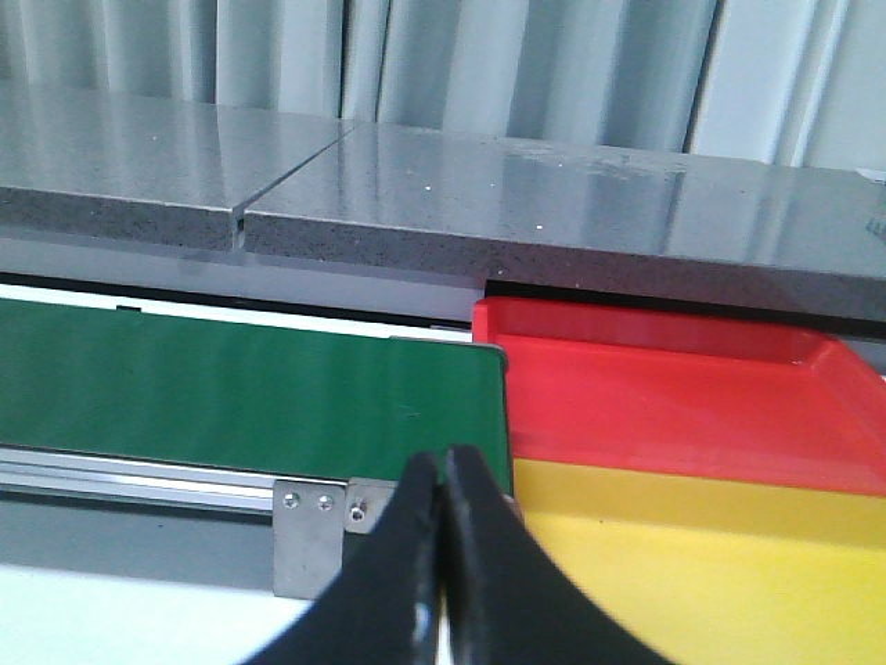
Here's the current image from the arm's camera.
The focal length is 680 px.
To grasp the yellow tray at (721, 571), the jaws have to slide right.
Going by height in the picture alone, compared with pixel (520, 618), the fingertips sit higher.
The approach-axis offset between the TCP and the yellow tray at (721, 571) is 8.0 inches.
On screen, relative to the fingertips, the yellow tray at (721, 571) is lower.
